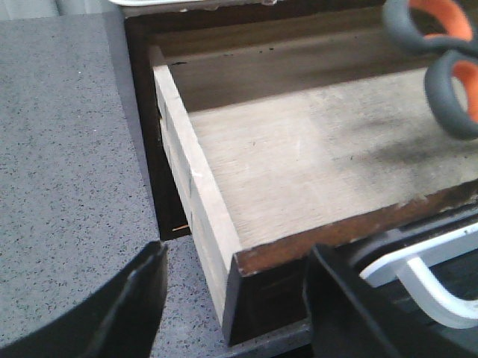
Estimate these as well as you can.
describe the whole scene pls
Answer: A wrist camera looks down at a pulled-out wooden drawer with nothing lying on its pale base, next to a speckled grey surface. Grey and orange loops, like scissor handles, poke in at the top right, and a white curved handle is at the lower right. Two blurry dark gripper fingers show at the bottom edge.
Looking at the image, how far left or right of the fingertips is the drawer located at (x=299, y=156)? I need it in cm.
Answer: 4.5cm right
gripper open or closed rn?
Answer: Open, fingers apart
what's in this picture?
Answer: An open, empty wooden drawer with dark sides below a speckled grey countertop, with a grey and orange handled object at the upper right.
